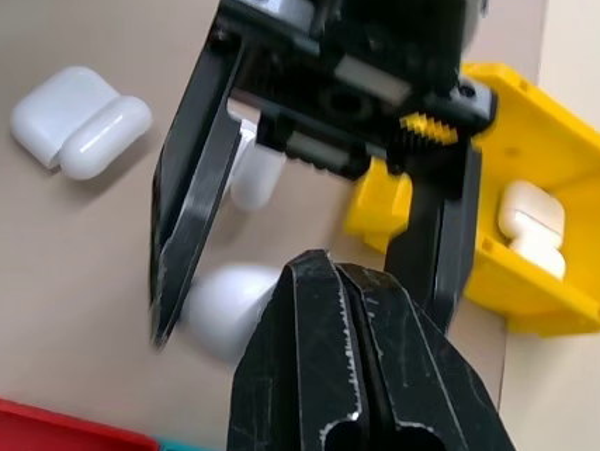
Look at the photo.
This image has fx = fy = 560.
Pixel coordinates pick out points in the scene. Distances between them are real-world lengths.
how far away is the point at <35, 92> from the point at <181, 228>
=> 177 millimeters
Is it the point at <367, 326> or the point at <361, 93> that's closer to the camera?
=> the point at <367, 326>
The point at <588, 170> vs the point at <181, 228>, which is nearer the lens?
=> the point at <181, 228>
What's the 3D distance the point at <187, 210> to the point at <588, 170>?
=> 309 millimeters
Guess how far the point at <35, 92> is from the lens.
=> 251 millimeters
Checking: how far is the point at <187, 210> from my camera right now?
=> 117 millimeters
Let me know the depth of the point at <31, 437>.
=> 221 millimeters
